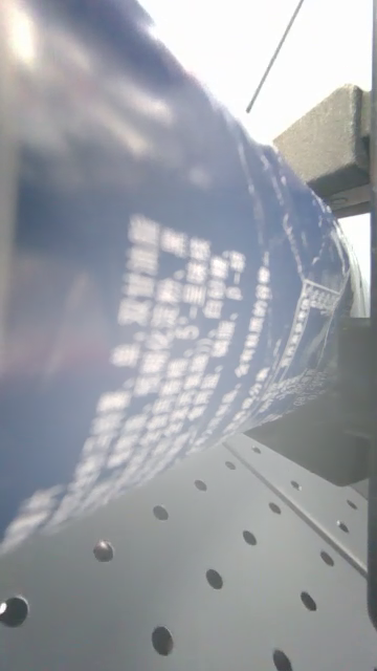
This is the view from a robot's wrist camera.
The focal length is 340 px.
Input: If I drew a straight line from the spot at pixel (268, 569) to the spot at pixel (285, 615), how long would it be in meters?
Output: 0.014 metres
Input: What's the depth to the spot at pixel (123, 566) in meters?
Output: 0.095 metres
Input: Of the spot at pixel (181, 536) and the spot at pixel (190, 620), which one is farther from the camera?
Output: The spot at pixel (181, 536)
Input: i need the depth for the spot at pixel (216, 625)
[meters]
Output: 0.092 metres
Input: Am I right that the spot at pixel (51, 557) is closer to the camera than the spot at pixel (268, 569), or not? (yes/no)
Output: Yes
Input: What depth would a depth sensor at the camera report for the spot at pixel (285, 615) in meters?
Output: 0.104 metres
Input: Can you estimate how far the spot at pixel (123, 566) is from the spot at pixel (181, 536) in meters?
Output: 0.024 metres
